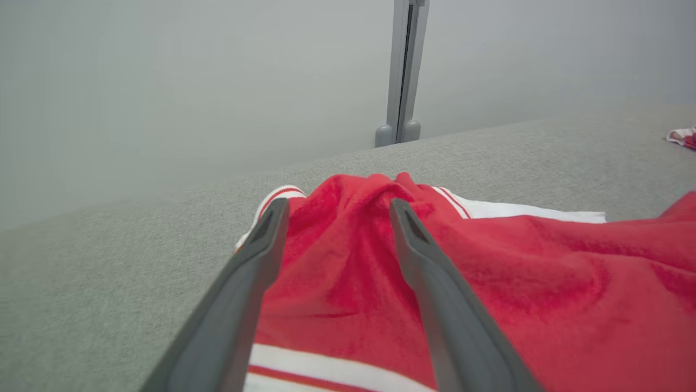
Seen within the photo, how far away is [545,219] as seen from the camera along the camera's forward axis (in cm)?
15.8

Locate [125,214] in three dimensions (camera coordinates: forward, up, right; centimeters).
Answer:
(24.9, -2.4, -21.4)

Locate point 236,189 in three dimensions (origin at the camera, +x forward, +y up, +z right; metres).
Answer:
(0.268, 0.000, -0.112)

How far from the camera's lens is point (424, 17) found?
481 mm

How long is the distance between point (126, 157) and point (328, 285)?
1.914ft

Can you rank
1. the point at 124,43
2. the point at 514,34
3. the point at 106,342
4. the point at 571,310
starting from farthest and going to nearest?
the point at 514,34, the point at 124,43, the point at 106,342, the point at 571,310

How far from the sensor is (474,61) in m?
0.556

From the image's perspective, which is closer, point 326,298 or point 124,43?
point 326,298

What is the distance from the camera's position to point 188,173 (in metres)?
0.564

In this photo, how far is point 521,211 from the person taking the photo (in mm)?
201

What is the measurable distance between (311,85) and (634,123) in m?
0.502

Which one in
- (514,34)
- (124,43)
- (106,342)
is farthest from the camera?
(514,34)

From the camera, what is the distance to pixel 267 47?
452 millimetres

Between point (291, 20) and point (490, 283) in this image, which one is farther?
point (291, 20)

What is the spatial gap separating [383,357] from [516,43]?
67.6 cm

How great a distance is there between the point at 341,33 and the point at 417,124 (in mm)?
262

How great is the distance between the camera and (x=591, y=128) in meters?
0.326

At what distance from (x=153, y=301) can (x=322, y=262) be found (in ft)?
0.419

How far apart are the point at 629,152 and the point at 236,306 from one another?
1.326 ft

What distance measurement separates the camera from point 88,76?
16.19 inches

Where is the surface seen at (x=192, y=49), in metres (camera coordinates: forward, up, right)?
(0.426, 0.231, -0.254)

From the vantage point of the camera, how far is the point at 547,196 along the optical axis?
22.2cm
